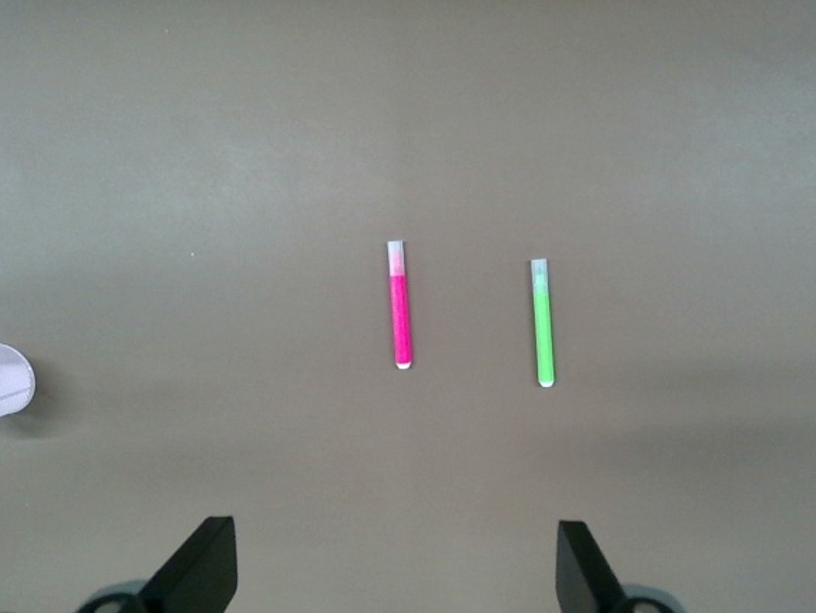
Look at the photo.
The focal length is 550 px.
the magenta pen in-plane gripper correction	left 0.027 m; up 0.038 m
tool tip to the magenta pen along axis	0.418 m
